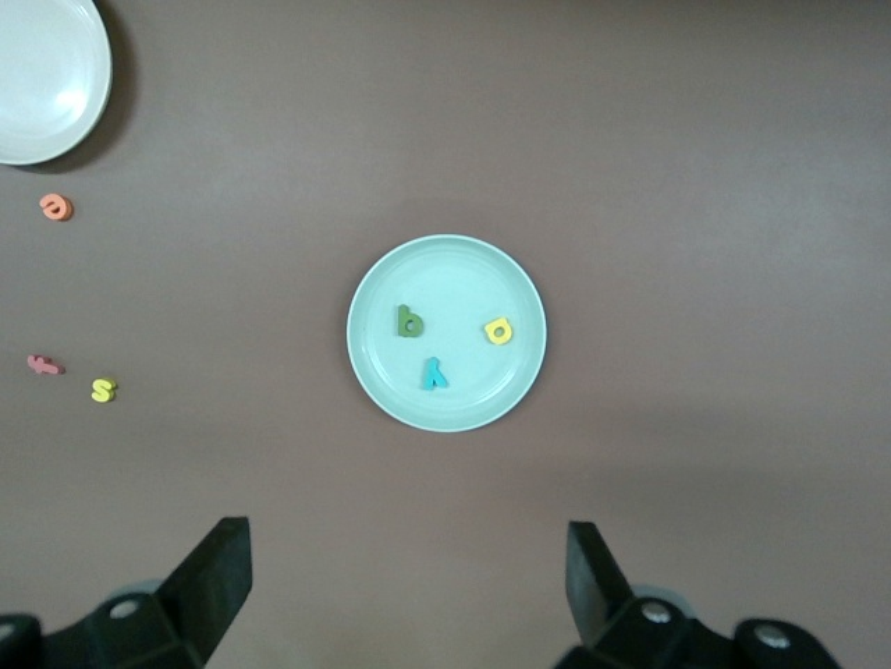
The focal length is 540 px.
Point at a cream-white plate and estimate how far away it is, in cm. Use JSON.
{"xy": [53, 41], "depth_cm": 52.0}
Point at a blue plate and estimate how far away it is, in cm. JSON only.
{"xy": [453, 285], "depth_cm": 54.9}
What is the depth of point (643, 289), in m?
0.550
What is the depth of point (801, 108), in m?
0.524
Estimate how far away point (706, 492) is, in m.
0.577
